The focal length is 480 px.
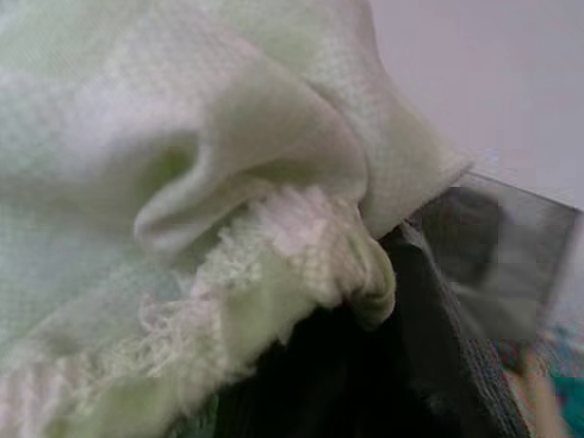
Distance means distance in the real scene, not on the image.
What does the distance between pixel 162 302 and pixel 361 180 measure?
3.2 cm

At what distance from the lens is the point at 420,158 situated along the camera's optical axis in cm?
6.9

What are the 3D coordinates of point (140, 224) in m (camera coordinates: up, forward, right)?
(-0.001, 0.063, -0.019)

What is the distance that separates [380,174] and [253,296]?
0.97 inches

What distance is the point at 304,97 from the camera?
6.0cm

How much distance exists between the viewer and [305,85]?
0.062m

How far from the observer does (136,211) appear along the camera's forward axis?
0.209 feet

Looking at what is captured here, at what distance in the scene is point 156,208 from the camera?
60mm

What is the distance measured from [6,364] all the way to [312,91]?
0.058 m

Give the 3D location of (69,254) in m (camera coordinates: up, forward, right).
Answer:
(-0.005, 0.072, -0.033)

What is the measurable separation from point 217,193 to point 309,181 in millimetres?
12

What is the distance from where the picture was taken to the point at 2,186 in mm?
65

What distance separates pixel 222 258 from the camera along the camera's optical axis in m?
0.062

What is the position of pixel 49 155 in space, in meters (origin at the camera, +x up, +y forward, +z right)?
(0.008, 0.059, -0.029)

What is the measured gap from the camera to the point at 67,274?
0.240 feet

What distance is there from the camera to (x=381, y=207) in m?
0.067

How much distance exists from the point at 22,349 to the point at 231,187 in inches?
1.61
